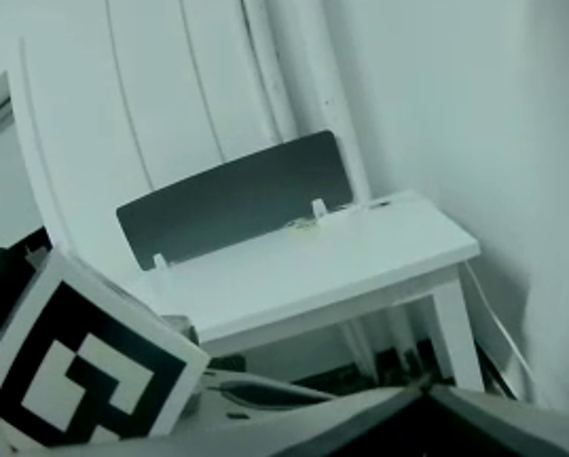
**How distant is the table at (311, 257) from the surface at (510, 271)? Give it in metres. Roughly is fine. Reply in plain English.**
Roughly 0.44 m in a straight line.

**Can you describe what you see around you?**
I see a small piece of furniture with a flat top and legs, with a rectangular panel standing upright on it in two little holders. Behind it are upright boards and pipes next to a plain wall, and a patterned block sits in the near left corner. Some cables and dark clutter are visible underneath.

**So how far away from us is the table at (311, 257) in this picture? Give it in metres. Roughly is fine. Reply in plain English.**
Its depth is about 0.69 m.

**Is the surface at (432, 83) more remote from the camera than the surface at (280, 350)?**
no

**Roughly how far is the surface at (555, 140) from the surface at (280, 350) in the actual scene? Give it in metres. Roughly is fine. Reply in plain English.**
It comes to 1.31 m.

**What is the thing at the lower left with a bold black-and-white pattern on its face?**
It looks like a box or cube with a square fiducial-style marker on it.

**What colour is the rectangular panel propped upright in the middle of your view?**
The panel is dark grey.

